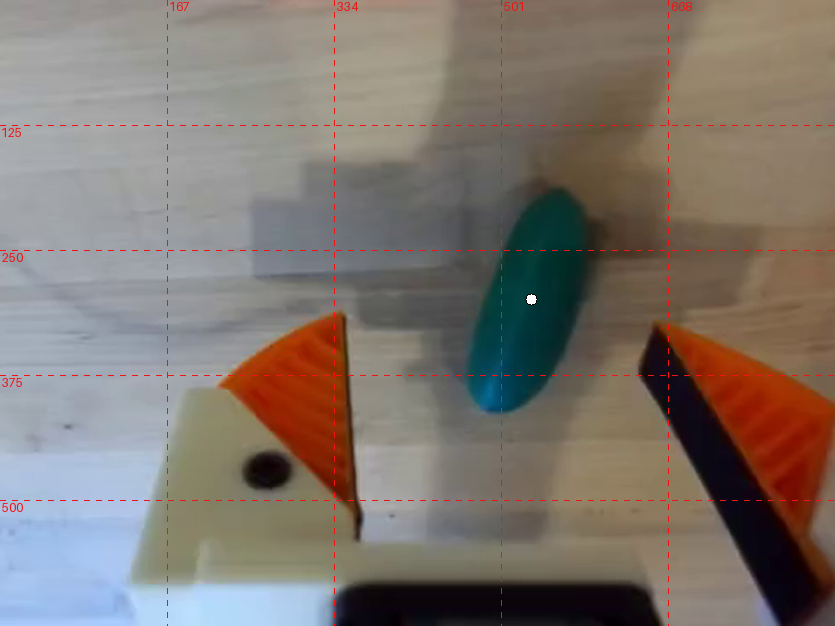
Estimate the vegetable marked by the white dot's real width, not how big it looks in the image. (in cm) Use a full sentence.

The real width of the vegetable marked by the white dot is roughly 3.2 cm.

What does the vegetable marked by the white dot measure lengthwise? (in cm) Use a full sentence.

The actual length of the vegetable marked by the white dot is close to 8.7 cm.

